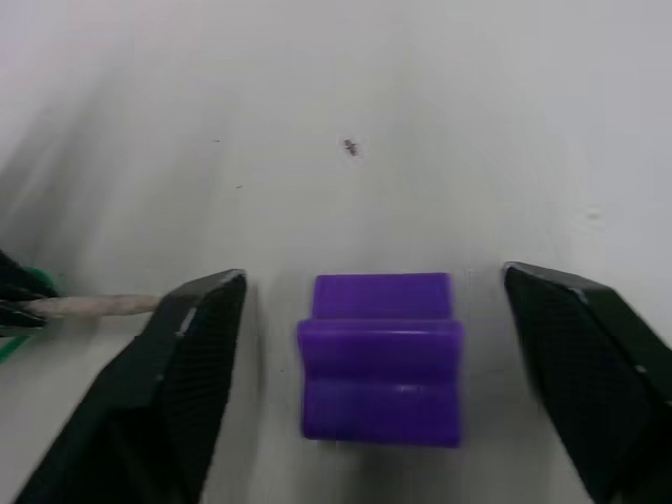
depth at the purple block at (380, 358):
3.1 in
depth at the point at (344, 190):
4.8 in
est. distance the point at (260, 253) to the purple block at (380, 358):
2.0 in
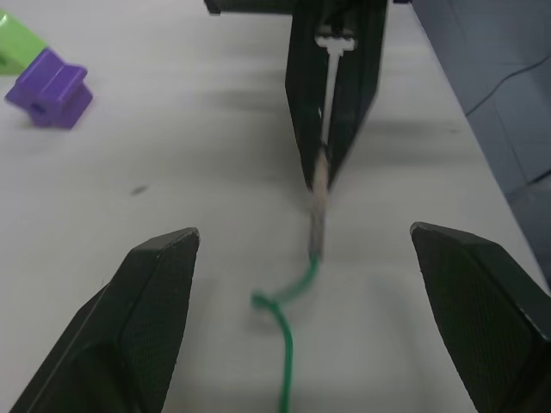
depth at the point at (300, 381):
4.0 in
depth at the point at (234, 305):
4.6 in
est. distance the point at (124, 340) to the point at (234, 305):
2.5 in
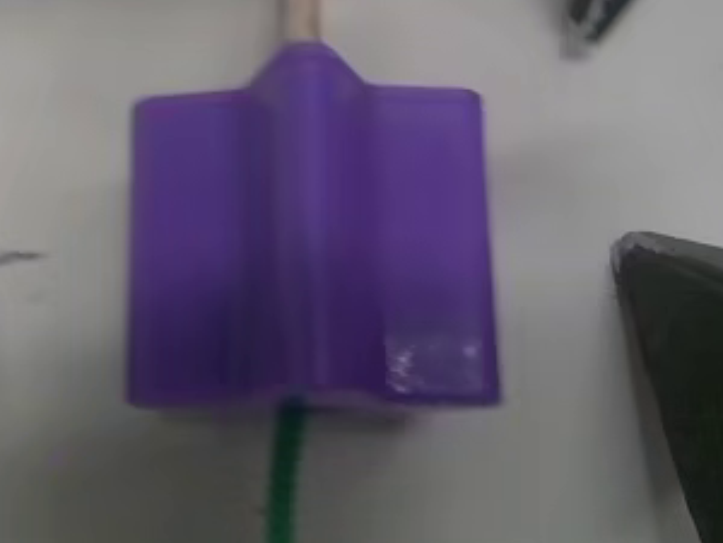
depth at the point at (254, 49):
4.2 in
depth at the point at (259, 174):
3.3 in
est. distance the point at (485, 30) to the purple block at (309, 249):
1.8 in
